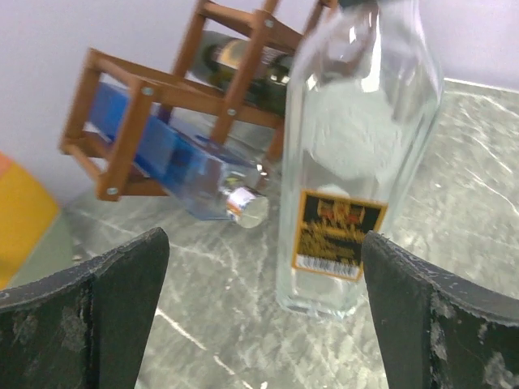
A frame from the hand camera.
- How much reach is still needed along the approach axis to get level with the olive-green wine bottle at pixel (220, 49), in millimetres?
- 359 millimetres
